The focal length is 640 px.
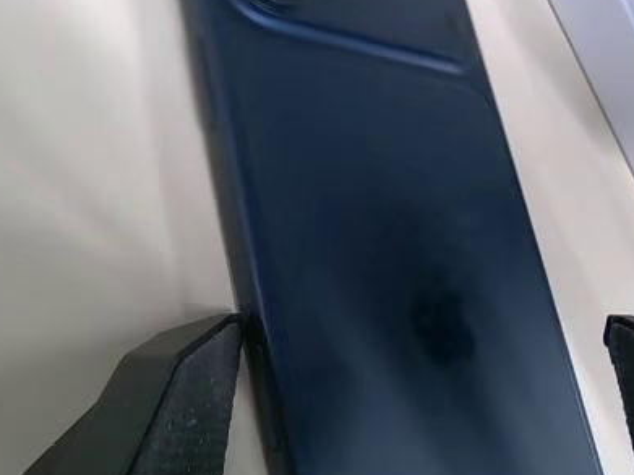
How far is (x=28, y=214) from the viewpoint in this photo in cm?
9.8

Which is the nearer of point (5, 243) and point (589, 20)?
point (5, 243)

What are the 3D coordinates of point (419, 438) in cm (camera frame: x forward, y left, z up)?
(10.4, -1.7, -3.4)

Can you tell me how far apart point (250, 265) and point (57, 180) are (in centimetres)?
3.2

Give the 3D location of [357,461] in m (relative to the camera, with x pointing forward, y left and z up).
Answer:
(0.096, -0.006, -0.034)

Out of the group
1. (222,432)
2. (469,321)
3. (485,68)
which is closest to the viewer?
(222,432)

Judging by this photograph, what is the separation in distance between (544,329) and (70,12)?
110 mm

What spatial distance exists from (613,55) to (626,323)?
13.9 centimetres

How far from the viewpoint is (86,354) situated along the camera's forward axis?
0.311 feet

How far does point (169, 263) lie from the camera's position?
0.349 feet

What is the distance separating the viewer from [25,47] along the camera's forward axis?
107 mm

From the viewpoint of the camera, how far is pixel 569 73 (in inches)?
8.12

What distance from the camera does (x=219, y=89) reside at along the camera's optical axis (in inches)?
4.22

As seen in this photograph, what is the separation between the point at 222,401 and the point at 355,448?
22 mm

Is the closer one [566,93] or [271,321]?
[271,321]

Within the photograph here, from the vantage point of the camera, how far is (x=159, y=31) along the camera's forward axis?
0.398ft

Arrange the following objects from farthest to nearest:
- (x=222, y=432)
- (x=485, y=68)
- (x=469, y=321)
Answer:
(x=485, y=68) > (x=469, y=321) > (x=222, y=432)

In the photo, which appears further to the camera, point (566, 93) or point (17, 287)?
point (566, 93)

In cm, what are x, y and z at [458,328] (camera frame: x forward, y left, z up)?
(12.0, -2.7, -1.7)

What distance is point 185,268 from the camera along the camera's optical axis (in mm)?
108

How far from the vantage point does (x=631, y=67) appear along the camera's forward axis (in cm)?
19.9

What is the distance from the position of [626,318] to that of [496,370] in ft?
0.110

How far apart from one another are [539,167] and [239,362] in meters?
0.113
